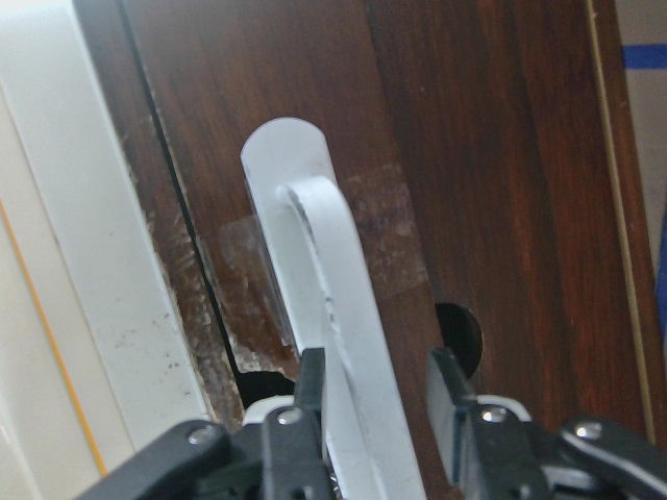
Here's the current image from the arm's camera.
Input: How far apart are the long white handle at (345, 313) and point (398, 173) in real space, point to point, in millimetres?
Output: Roughly 65 mm.
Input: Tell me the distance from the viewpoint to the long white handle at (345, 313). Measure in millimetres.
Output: Roughly 146 mm.
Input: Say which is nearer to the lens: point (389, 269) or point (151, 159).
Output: Point (151, 159).
